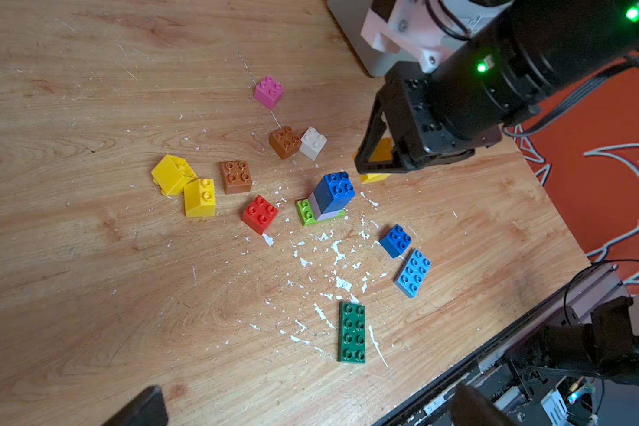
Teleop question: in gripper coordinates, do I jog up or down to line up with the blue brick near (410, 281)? down
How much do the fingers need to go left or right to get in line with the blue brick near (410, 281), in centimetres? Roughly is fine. right by 14 cm
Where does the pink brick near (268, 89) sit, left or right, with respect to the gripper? left
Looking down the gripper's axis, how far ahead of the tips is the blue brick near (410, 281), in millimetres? ~269 mm
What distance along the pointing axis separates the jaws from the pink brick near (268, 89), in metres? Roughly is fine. ~0.40 m
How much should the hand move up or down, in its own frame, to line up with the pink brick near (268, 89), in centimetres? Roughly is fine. up by 7 cm
